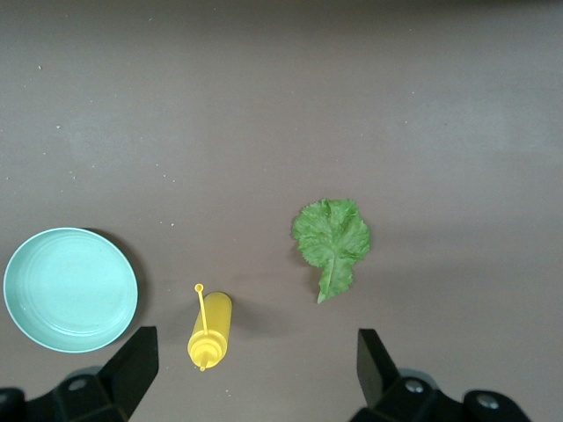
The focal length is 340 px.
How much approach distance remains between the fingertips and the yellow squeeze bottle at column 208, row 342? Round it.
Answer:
23 centimetres
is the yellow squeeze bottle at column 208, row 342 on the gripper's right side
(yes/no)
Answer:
No
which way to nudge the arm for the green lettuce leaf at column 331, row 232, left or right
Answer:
Right
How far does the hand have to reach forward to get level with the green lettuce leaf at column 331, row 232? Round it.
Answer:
38 centimetres
